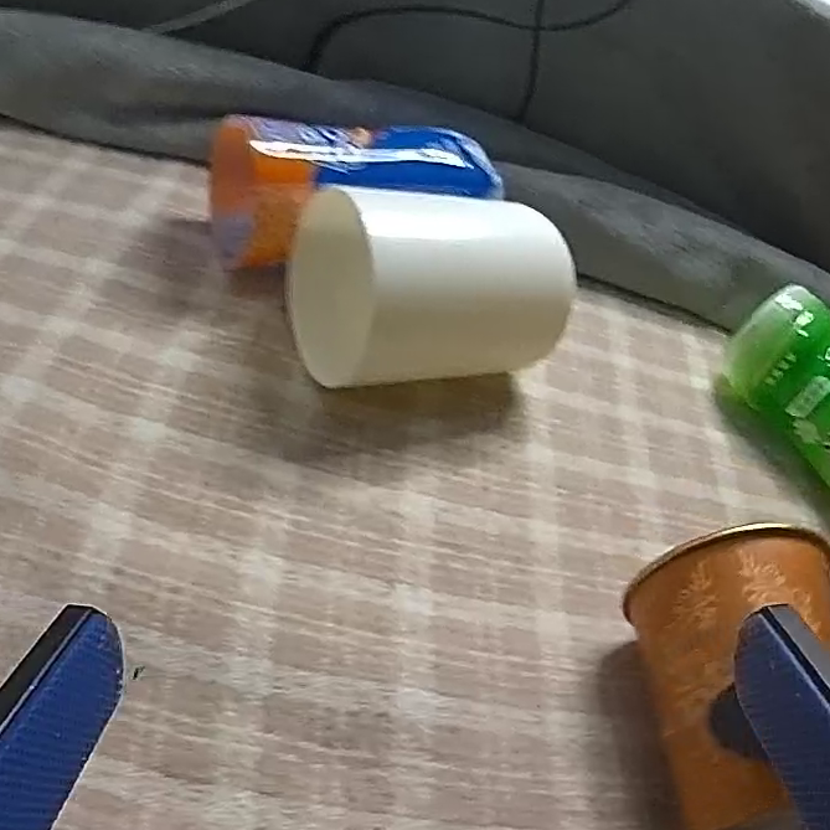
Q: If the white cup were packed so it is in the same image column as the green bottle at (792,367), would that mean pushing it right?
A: yes
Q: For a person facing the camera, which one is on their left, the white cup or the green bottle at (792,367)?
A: the green bottle
